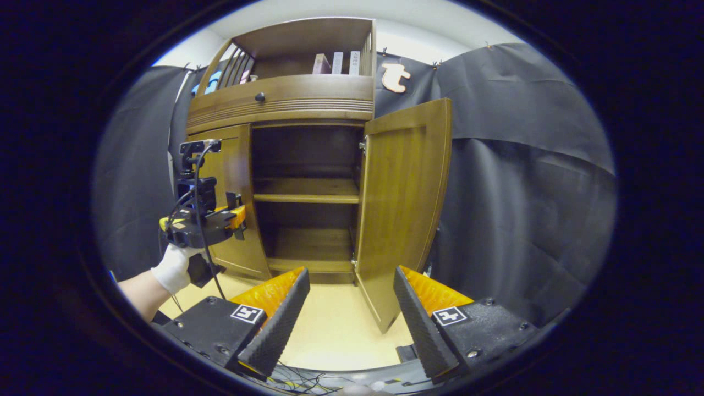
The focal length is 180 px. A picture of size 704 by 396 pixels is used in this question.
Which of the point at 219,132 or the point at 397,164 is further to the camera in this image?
the point at 219,132

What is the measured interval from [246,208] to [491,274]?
100.6 cm

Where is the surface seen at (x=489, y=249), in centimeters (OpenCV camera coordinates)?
(61.7, 24.2, 59.0)

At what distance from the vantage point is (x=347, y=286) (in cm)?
60.3

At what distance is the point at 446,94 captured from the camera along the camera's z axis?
787mm

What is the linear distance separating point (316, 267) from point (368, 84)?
2.147 ft

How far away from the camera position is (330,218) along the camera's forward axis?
820 mm

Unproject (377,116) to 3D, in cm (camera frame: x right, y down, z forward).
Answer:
(13.9, -56.3, 90.9)

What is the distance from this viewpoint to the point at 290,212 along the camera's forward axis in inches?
31.07

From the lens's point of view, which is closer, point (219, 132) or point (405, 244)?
point (405, 244)

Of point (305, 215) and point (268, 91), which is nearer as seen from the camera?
point (268, 91)

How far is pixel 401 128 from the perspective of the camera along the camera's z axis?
0.238m

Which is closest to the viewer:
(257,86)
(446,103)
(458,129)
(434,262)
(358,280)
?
(446,103)

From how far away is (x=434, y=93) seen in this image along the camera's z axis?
34.23 inches

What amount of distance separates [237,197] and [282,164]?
31.5cm

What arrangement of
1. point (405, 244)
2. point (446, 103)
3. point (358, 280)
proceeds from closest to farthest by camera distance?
point (446, 103) → point (405, 244) → point (358, 280)

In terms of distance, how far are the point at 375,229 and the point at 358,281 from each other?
0.273 metres

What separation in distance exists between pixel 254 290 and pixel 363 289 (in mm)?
452

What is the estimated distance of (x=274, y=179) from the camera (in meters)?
0.627

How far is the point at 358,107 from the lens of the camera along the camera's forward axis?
37.4 centimetres

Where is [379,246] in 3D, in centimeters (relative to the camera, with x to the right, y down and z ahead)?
(5.5, 10.6, 35.9)

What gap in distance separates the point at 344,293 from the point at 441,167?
59.7cm

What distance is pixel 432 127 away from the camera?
0.553ft
